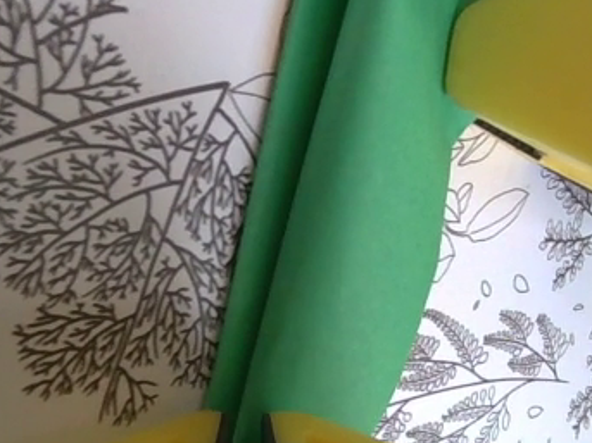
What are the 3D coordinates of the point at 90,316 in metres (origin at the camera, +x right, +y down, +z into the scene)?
(-0.026, 0.012, 0.084)

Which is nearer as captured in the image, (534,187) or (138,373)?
(138,373)

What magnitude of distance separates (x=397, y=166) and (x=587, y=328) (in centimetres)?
10.2

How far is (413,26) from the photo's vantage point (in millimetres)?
98

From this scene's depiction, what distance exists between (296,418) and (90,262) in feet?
0.11

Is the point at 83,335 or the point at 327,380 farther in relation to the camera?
the point at 327,380

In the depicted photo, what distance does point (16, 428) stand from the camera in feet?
0.27

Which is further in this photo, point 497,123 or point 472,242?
point 472,242

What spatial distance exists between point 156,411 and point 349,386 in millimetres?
31

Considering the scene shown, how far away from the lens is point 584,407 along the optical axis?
7.31 inches

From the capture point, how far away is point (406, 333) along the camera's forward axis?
0.12 meters

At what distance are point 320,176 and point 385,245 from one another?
0.053 feet

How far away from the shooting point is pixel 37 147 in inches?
2.95

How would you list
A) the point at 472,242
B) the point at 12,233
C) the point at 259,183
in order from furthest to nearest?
the point at 472,242, the point at 259,183, the point at 12,233

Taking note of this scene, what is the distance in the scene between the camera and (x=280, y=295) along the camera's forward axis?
0.327 ft

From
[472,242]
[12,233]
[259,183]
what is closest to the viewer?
[12,233]

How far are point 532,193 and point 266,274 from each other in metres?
0.07

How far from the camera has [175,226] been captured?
9.0 cm

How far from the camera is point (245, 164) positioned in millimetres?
95

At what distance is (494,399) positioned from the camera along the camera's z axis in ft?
0.51

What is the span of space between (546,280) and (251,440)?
8.7 centimetres

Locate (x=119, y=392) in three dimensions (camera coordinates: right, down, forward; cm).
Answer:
(-2.4, 2.3, 9.0)

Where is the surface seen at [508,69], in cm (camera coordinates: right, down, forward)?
(3.0, -2.2, 9.8)
